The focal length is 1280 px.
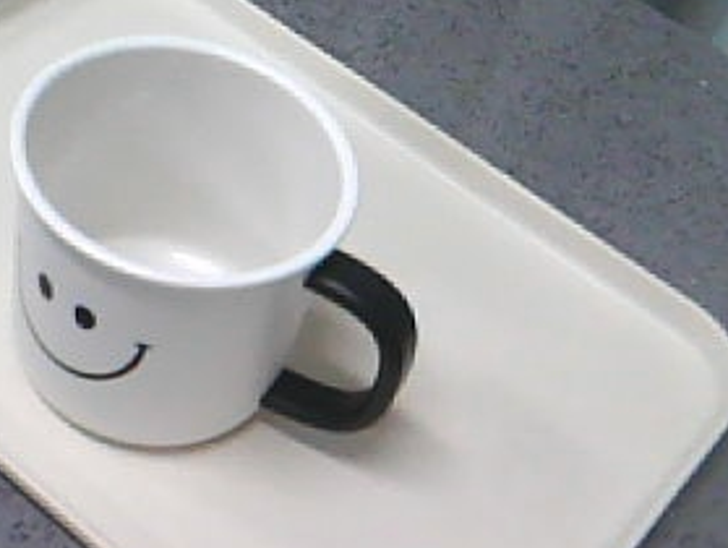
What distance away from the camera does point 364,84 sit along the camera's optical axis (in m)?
0.50

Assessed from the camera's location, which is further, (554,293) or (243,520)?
(554,293)

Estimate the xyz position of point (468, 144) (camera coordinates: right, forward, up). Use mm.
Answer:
(40, 511, 49)

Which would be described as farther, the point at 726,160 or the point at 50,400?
the point at 726,160

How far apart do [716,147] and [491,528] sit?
0.23 metres

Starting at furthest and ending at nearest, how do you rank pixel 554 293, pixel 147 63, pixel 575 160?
pixel 575 160, pixel 554 293, pixel 147 63

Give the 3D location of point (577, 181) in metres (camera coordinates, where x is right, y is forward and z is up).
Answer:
(0.081, 0.513, 0.035)

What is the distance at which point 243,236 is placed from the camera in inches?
15.75

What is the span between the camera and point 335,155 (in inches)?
14.00

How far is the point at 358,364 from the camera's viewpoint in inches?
16.57

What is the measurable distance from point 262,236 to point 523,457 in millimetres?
110

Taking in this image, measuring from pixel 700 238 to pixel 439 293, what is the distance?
0.12 m

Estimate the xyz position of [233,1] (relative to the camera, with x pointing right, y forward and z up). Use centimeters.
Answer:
(-5.2, 51.3, 10.6)

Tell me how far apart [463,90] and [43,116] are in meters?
0.23

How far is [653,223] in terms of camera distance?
0.51m

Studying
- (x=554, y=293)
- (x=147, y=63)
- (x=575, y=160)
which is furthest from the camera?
(x=575, y=160)

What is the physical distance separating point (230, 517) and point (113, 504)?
0.04m

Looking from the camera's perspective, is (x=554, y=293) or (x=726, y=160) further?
(x=726, y=160)

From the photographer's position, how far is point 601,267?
471mm

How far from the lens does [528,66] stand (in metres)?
0.55

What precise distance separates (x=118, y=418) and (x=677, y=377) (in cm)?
19.8

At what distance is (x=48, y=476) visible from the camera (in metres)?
0.36

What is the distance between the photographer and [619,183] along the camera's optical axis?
0.52m
